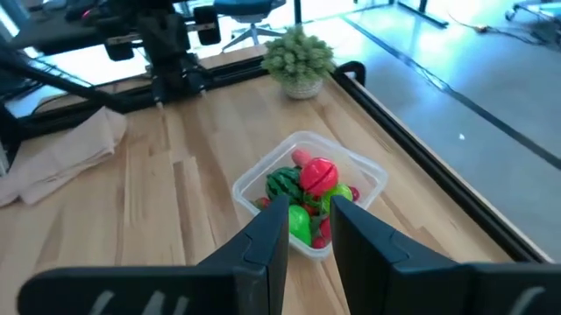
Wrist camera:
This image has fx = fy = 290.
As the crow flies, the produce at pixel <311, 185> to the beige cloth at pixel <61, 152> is 1.6 feet.
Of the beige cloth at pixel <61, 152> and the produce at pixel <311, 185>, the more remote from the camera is the beige cloth.
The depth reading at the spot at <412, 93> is 7.4 feet.
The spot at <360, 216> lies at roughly 0.3 feet from the camera.
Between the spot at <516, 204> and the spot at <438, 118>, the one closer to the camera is the spot at <516, 204>.
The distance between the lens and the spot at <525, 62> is 7.9 feet.
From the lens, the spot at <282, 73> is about 2.0 feet away.
